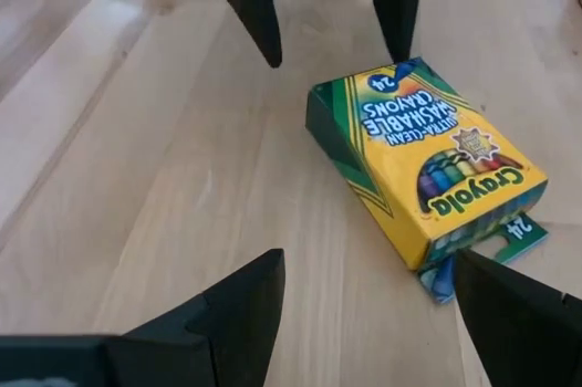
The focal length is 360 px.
1. Give the horizontal offset in the image from the fingertips to the box located at (427, 166). Reply in plain English.
0.029 m to the right or so.
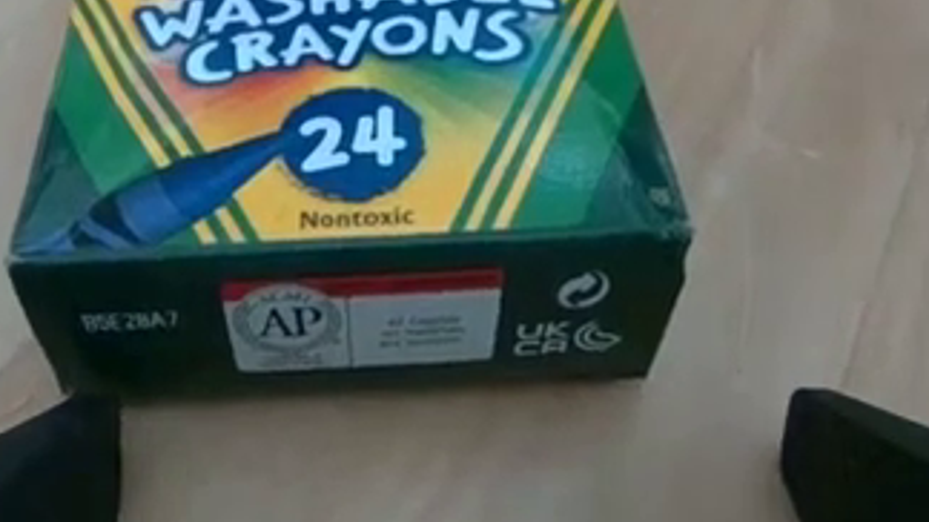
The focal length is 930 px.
2. Give the horizontal offset in the image from the fingertips to the yellow crayon box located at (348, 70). Reply in plain English.
0.014 m to the left or so.
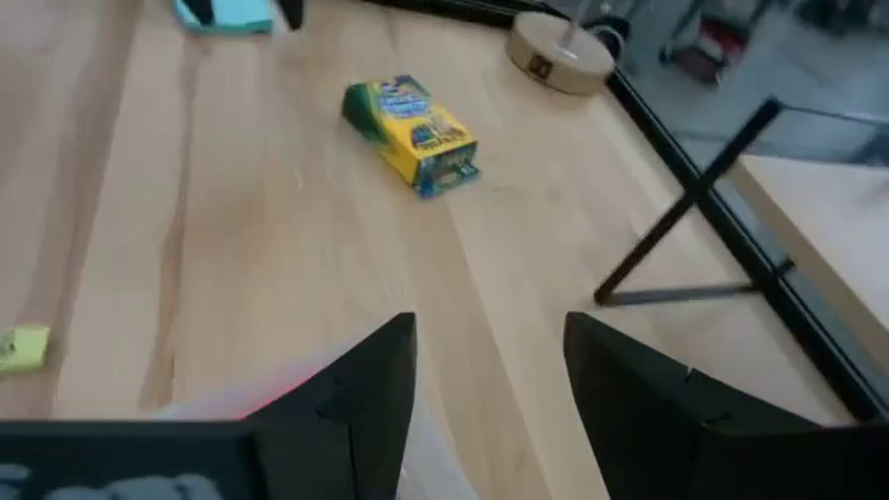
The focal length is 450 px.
3. Give the horizontal offset in the image from the fingertips to the crayon box located at (414, 132). Reply in plain English.
0.037 m to the left or so.
